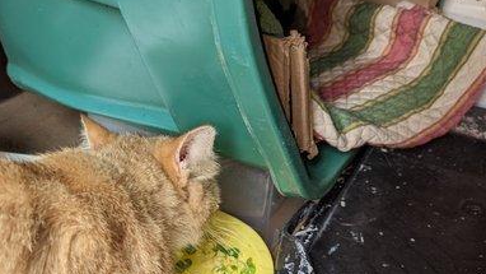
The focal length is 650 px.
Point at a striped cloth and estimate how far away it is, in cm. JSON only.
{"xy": [389, 69], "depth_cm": 90.3}
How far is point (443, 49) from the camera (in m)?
0.887
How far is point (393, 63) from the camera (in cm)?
91.1
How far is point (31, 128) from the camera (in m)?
1.003
